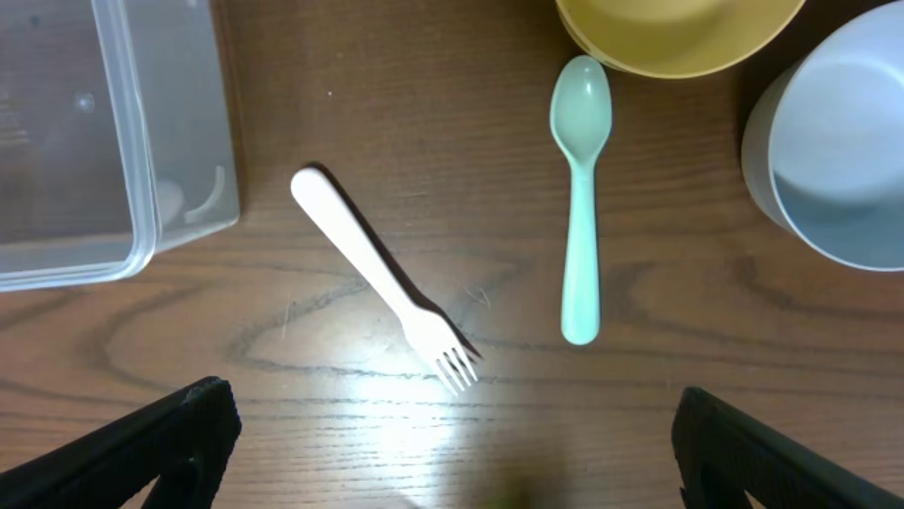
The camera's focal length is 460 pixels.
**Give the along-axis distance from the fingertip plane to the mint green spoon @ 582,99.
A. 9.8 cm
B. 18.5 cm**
B. 18.5 cm

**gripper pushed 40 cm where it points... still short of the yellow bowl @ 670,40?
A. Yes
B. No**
B. No

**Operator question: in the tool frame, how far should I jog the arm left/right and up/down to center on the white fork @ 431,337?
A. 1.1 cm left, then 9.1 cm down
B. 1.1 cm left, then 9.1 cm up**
A. 1.1 cm left, then 9.1 cm down

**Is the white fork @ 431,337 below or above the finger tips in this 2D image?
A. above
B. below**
A. above

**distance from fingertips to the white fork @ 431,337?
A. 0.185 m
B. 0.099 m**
A. 0.185 m

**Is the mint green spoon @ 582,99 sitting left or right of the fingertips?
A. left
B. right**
B. right

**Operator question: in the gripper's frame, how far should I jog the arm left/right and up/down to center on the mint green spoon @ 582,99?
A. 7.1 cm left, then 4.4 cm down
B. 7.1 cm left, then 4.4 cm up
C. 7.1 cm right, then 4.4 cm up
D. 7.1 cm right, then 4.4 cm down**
C. 7.1 cm right, then 4.4 cm up

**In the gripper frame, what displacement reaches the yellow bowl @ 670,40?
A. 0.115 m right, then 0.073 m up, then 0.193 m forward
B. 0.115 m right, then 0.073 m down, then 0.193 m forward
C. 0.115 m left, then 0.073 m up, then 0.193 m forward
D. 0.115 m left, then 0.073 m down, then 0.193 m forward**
A. 0.115 m right, then 0.073 m up, then 0.193 m forward

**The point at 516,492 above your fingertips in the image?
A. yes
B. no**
B. no

